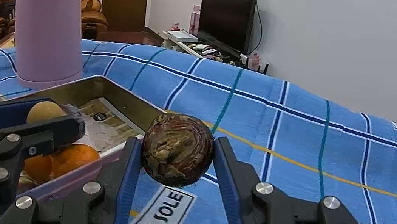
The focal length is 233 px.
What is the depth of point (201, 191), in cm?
21.1
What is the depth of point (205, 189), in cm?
21.4
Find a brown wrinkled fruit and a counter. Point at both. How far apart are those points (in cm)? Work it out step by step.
Brown wrinkled fruit: at (177, 151), depth ~ 10.9 cm
Counter: at (305, 125), depth ~ 29.0 cm
Difference in the image plane ~ 18.4 cm
Depth difference = 29.0 - 10.9 = 18.1 cm
Straight-line distance = sqrt(difference in the image plane**2 + depth difference**2) = sqrt(18.4**2 + 18.1**2) = 25.8 cm
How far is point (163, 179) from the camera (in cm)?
10.8
